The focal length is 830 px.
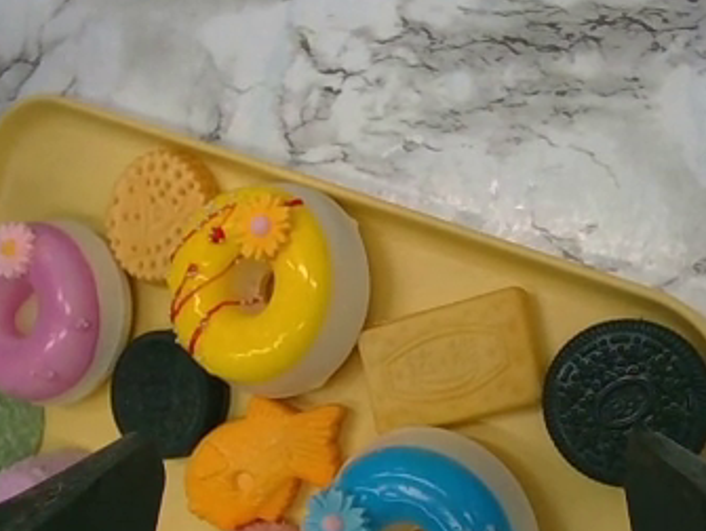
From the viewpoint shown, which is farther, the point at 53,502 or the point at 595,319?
the point at 595,319

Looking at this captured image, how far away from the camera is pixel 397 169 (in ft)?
0.903

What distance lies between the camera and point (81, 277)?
29.9cm

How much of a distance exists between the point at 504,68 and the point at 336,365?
0.350 ft

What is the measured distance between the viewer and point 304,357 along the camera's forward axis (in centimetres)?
25.1

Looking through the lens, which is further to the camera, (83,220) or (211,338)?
(83,220)

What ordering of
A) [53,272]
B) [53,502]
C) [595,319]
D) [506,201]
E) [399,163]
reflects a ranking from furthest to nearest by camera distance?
1. [53,272]
2. [399,163]
3. [506,201]
4. [595,319]
5. [53,502]

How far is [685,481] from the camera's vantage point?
0.359 ft

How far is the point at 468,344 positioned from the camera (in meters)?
0.243

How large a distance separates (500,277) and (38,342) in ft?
0.538

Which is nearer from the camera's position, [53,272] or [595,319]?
[595,319]

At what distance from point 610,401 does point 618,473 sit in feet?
0.063

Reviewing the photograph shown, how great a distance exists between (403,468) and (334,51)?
0.484ft

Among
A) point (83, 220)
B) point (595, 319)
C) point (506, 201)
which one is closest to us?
point (595, 319)

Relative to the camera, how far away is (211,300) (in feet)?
0.869

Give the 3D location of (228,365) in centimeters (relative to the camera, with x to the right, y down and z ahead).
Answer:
(-3.8, 3.1, 25.8)

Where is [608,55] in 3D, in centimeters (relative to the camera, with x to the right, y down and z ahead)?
(7.6, -6.2, 24.6)

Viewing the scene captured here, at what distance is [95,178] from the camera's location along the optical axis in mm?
336

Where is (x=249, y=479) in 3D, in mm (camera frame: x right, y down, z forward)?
(-33, 70, 268)

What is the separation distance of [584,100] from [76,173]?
202 mm

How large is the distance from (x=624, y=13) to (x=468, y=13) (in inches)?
1.97

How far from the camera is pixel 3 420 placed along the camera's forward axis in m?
0.323

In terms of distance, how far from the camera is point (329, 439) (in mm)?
263
